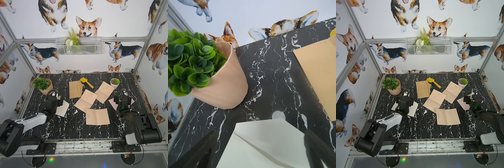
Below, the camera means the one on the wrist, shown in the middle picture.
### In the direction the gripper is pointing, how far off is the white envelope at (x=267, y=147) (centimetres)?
4.4 cm

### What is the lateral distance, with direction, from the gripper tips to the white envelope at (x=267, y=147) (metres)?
0.012 m right

